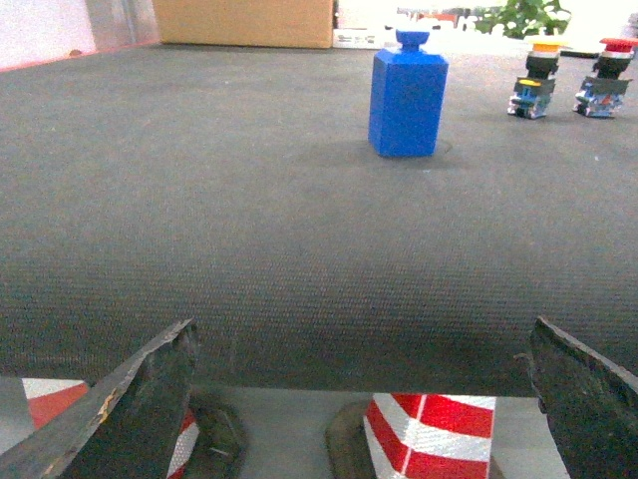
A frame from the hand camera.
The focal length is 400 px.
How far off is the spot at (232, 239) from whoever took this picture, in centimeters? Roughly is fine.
21 cm
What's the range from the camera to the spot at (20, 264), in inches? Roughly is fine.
8 in
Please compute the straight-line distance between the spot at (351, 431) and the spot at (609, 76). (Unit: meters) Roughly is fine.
0.84 m
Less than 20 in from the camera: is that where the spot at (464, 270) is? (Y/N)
Y
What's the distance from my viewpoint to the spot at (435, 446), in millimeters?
668 mm
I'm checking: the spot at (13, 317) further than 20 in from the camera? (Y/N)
N
